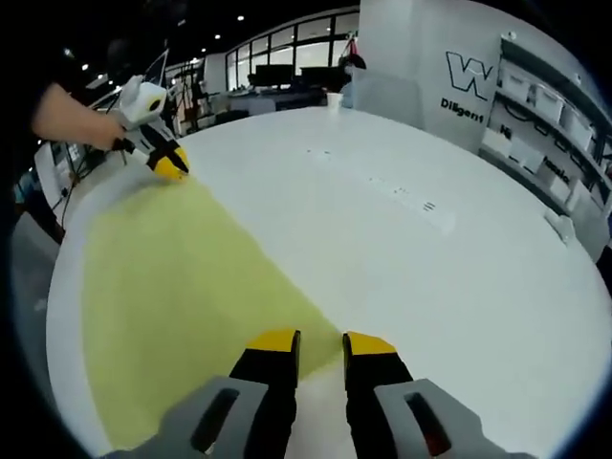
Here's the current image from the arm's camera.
ok so the table at (x=430, y=287) and the point at (x=297, y=347), which one is further away from the camera in this shot
The table at (x=430, y=287)
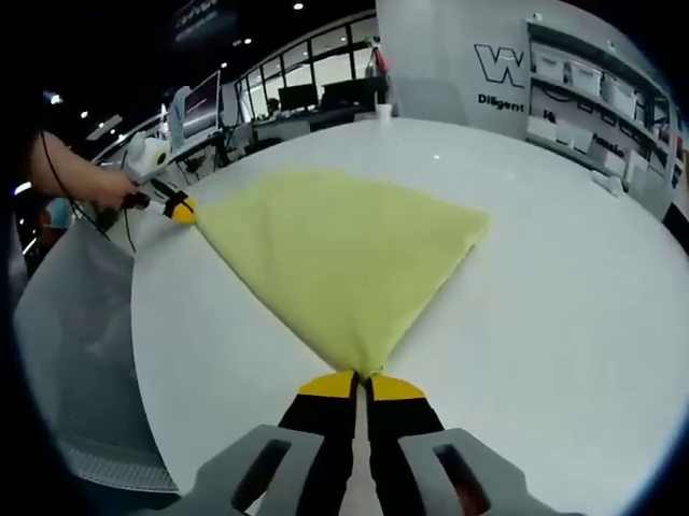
ok so the point at (x=537, y=331) and the point at (x=472, y=260), which one is further away from the camera in this shot
The point at (x=472, y=260)
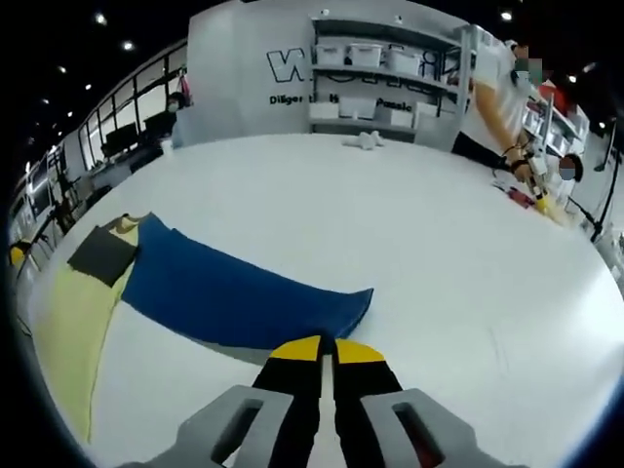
ok so the point at (x=265, y=214) and the blue sleeve at (x=229, y=297), which one is further away from the camera in this shot
The point at (x=265, y=214)
